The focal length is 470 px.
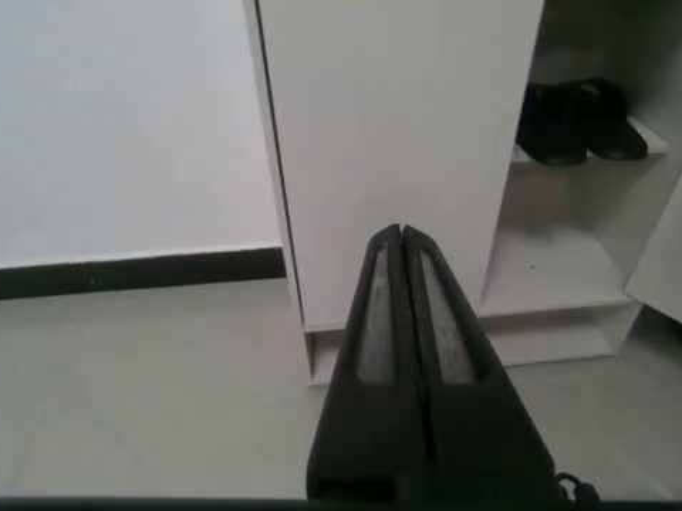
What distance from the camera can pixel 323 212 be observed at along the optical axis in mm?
454

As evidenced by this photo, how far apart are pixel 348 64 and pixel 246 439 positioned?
0.48 meters

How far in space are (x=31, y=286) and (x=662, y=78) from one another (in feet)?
3.19

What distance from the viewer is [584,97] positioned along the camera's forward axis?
22.56 inches

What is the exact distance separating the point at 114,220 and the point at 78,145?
12.8cm

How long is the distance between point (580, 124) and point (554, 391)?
370mm

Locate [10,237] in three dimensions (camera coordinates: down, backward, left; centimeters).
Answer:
(-2.8, -75.8, 51.9)

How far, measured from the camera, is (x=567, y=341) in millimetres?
693

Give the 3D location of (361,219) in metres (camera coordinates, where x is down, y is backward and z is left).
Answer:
(-0.036, -0.465, -0.021)

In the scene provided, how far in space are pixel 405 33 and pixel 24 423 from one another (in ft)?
2.29

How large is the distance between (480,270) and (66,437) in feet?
1.92

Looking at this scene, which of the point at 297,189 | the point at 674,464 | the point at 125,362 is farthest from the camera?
the point at 125,362

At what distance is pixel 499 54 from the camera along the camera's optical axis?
1.237ft

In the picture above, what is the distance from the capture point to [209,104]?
64.5cm

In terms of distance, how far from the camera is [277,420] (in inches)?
25.04

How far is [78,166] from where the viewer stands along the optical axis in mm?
689

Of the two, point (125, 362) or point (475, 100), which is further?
point (125, 362)

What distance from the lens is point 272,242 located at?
2.620 feet

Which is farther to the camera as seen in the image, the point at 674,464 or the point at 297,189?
the point at 674,464

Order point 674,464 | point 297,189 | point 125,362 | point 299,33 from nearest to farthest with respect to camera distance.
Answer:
point 299,33, point 297,189, point 674,464, point 125,362

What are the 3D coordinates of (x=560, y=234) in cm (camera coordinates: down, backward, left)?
(-3.2, -70.3, -33.8)

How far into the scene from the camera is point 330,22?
1.136 feet
